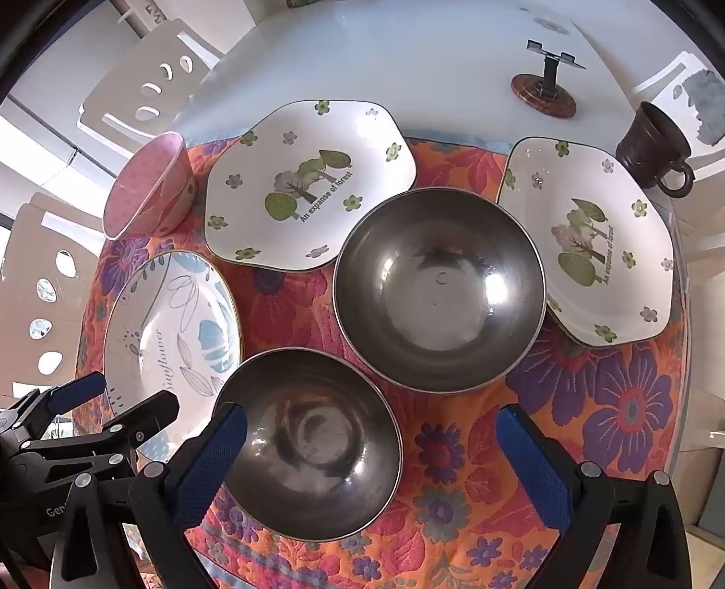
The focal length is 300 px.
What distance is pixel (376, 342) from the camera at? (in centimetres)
Relative to the camera, pixel (376, 342) sits at a depth of 16.4 centimetres.
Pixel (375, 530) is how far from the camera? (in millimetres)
The camera is separated from pixel (375, 530) by 164 millimetres.
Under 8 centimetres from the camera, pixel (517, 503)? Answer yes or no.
no
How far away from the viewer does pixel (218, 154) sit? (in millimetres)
Pixel (218, 154) appears at a camera distance of 295 millimetres.
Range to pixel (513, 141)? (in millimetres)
Measured from the camera, pixel (513, 141) is 238 millimetres away.
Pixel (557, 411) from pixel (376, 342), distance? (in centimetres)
Straight-line distance, pixel (557, 411) to pixel (376, 342): 14.1 centimetres.
